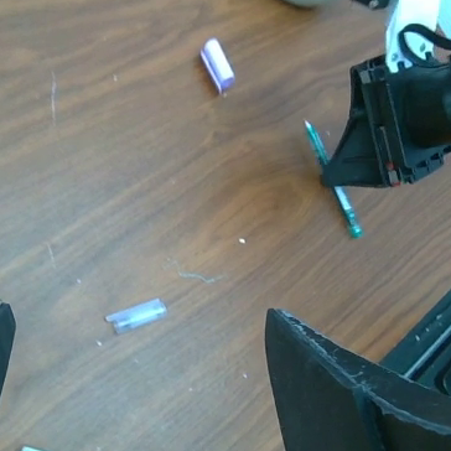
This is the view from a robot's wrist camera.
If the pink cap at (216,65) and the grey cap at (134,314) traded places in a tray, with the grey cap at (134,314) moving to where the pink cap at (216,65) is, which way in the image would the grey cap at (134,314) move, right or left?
Right.
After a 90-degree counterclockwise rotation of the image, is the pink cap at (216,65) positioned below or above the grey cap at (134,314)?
Above.
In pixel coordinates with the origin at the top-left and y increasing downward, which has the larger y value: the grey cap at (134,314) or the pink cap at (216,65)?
The grey cap.
